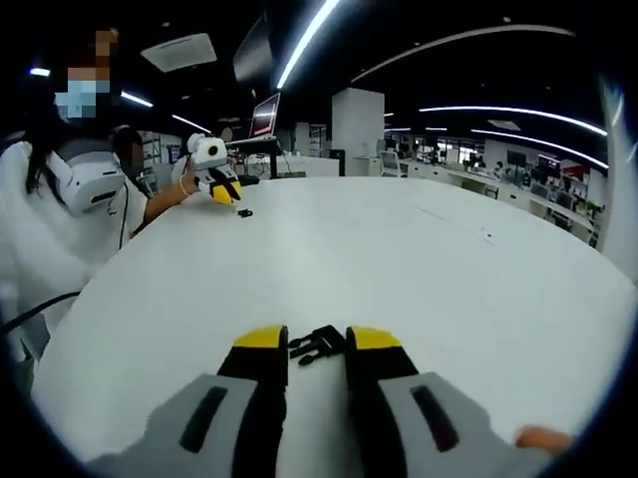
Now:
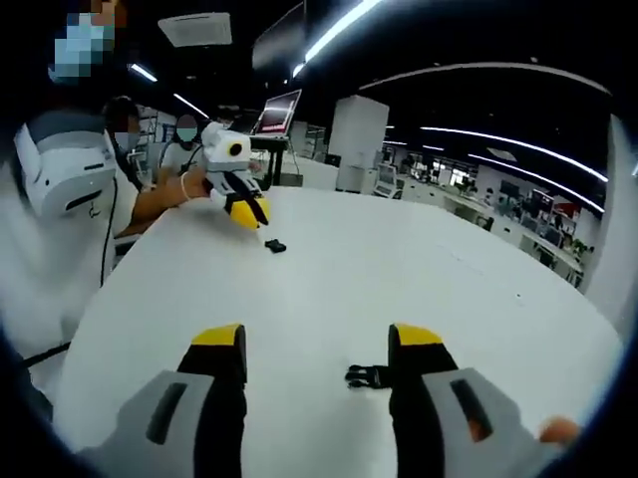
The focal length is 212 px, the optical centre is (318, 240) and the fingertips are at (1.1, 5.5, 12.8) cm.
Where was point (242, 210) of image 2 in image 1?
[220, 192]
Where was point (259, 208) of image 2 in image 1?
[233, 188]
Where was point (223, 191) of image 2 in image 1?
[207, 181]
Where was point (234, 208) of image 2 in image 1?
[215, 192]
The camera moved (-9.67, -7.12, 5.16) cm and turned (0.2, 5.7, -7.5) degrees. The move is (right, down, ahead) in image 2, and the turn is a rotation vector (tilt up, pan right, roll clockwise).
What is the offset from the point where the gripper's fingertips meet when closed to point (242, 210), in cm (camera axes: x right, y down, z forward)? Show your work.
Same point in image 1: (220, 192)
Lens distortion: too large to triangulate
Estimated depth ≈ 29.1 cm
Right of the camera ≈ -10.9 cm
Down from the camera ≈ -4.3 cm
Offset = (right, down, depth) − fingertips = (-10.9, -4.3, 29.1) − (1.1, 5.5, 12.8) = (-12.0, -9.8, 16.3) cm
Between the fingers? no
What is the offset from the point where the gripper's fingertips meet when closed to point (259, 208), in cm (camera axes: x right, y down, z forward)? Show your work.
Same point in image 1: (233, 188)
Lens distortion: too large to triangulate
Estimated depth ≈ 30.7 cm
Right of the camera ≈ -8.8 cm
Down from the camera ≈ -4.8 cm
Offset = (right, down, depth) − fingertips = (-8.8, -4.8, 30.7) − (1.1, 5.5, 12.8) = (-9.9, -10.3, 17.9) cm
Between the fingers? no
